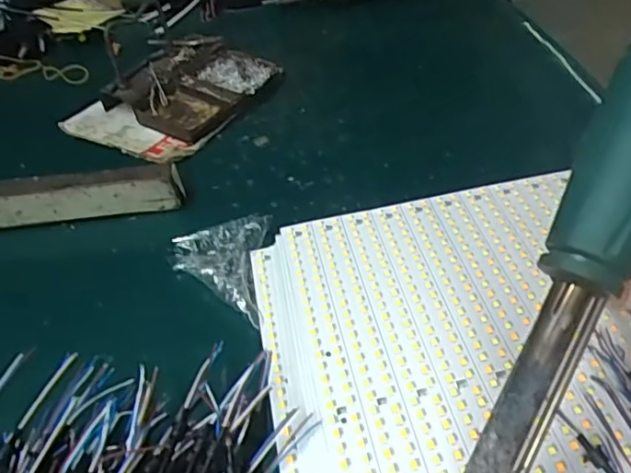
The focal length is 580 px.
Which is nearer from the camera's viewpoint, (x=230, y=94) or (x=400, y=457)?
(x=400, y=457)

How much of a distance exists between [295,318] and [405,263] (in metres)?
0.066

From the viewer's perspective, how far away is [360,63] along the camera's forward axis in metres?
0.501

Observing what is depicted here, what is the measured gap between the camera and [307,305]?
299 mm

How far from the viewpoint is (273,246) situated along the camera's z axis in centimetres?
34.8

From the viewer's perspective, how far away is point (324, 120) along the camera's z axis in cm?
44.7

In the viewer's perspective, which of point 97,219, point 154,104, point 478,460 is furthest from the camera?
point 154,104

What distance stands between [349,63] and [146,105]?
17.5cm

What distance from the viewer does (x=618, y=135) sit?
0.187 metres

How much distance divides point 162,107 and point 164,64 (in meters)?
0.045

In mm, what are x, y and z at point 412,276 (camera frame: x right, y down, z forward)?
(51, 21, 304)

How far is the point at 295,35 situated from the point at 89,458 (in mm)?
430

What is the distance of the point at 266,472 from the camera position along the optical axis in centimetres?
24.7

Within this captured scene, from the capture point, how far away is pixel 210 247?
353 millimetres

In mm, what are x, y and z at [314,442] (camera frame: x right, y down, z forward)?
(-1, 89, 249)

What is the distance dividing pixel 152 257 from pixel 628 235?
26.5 cm

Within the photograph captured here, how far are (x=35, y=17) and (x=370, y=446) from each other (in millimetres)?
524

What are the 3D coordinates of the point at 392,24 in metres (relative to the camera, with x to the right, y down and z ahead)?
(0.073, -0.200, 0.546)

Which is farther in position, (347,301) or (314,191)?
(314,191)

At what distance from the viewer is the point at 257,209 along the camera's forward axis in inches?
14.97

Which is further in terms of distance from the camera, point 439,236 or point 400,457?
point 439,236

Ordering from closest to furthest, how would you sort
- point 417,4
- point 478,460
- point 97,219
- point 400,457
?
1. point 478,460
2. point 400,457
3. point 97,219
4. point 417,4

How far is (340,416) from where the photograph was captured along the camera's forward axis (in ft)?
0.822
